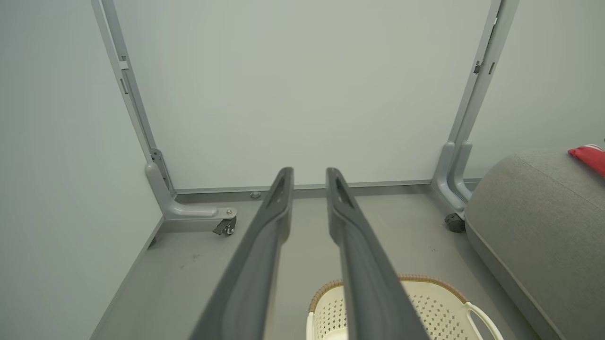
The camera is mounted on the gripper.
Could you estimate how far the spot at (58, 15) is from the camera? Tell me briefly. The distance from the camera to the spot at (58, 15) is 344 millimetres.
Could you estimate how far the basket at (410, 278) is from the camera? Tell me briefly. The distance from the camera to the basket at (410, 278) is 448 millimetres.
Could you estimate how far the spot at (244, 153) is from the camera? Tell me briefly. The distance from the camera to the spot at (244, 153) is 738 millimetres.
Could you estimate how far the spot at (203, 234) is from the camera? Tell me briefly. The distance from the camera to the spot at (203, 234) is 726 millimetres.
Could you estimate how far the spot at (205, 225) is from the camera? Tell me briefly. The distance from the camera to the spot at (205, 225) is 727 millimetres.
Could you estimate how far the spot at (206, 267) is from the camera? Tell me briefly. The distance from the camera to the spot at (206, 267) is 626 millimetres.
